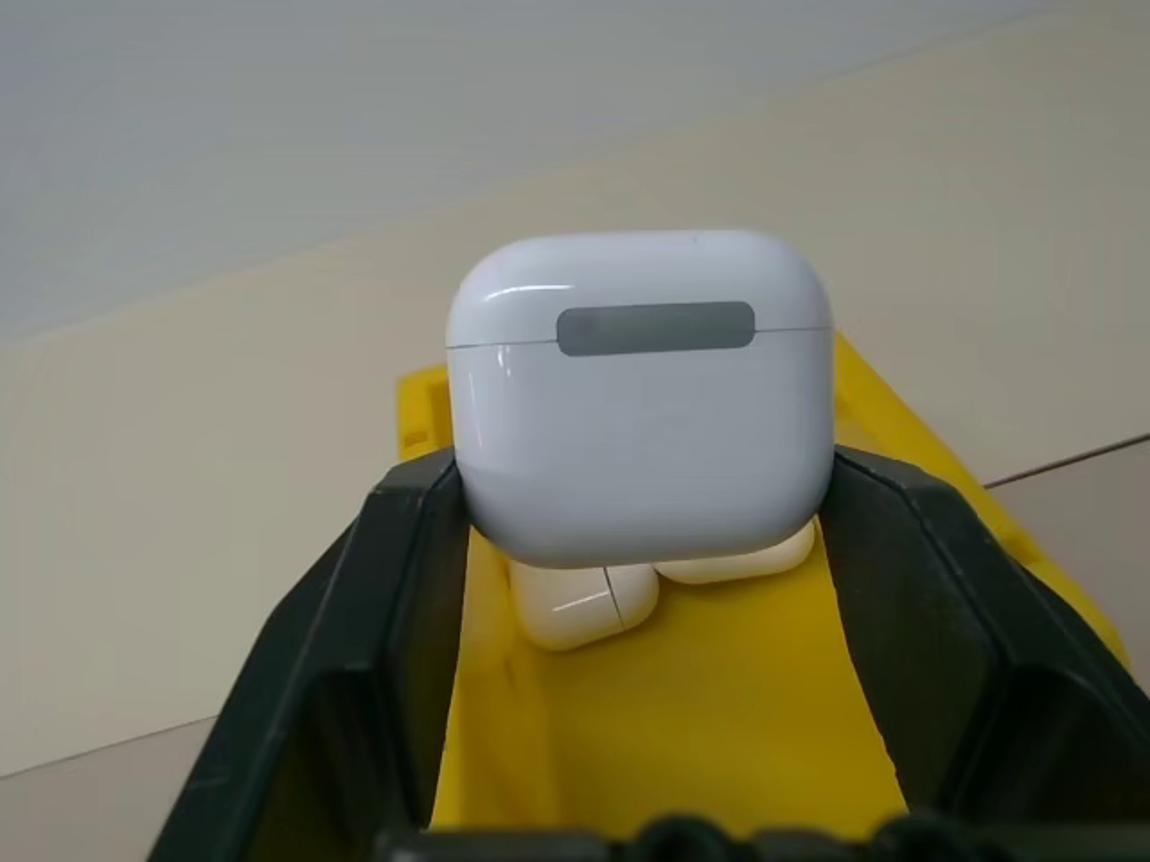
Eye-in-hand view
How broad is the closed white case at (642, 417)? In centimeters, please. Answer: 4.7 centimeters or so.
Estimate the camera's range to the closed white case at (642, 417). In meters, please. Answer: Its depth is about 0.086 meters.
